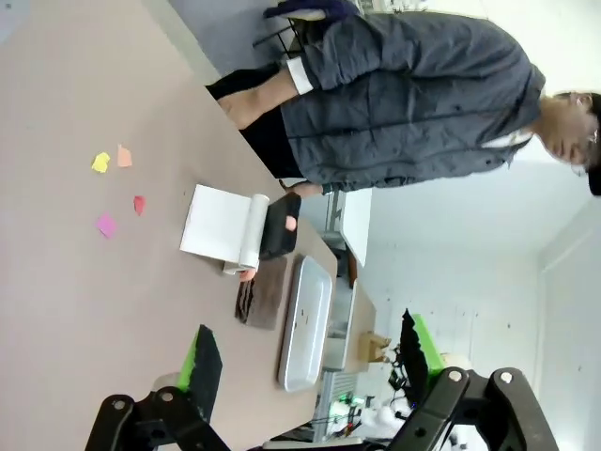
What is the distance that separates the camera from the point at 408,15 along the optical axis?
1.885ft

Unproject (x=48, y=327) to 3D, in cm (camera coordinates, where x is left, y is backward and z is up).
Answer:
(25.3, -25.7, -8.2)

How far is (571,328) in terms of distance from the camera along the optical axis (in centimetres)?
249.0

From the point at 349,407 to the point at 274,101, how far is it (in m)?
1.991

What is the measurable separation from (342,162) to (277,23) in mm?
1916

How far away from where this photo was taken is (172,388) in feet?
0.312

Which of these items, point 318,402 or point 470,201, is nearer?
point 318,402

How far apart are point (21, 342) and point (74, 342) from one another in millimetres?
67

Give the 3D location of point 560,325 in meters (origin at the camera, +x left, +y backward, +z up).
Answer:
(-2.616, -2.750, -0.850)

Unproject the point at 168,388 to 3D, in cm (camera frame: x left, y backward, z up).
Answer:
(4.4, -9.5, -4.6)

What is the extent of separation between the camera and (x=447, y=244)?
3.887 m

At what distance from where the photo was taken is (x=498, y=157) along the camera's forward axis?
758mm

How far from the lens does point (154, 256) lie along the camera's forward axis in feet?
1.332

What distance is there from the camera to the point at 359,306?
2.392 m

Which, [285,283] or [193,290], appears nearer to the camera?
[193,290]

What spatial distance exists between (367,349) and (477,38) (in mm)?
2510

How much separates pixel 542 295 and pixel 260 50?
394.7cm

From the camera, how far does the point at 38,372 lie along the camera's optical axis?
0.240 metres

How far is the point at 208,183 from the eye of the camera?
1.676 feet

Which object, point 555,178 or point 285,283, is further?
point 555,178

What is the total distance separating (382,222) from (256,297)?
328.2cm

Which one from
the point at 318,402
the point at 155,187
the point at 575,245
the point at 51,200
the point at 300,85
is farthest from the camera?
the point at 575,245

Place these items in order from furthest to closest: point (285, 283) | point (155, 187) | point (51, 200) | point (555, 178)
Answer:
point (555, 178), point (285, 283), point (155, 187), point (51, 200)
